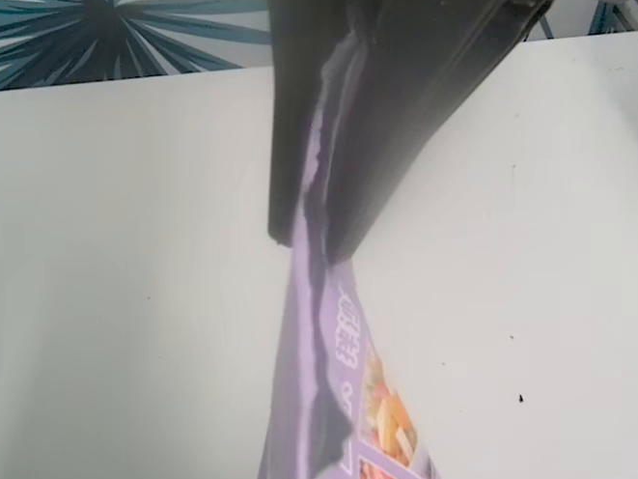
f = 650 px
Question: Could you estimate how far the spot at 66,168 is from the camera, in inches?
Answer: Roughly 19.8 inches.

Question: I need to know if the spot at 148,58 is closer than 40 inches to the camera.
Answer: Yes

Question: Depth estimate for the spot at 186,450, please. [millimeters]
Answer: Approximately 332 millimeters.

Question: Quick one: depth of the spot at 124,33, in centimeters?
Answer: It's roughly 60.7 centimeters from the lens.

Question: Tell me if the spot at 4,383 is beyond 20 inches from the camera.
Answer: No

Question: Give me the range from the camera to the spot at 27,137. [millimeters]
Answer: Maybe 540 millimeters.

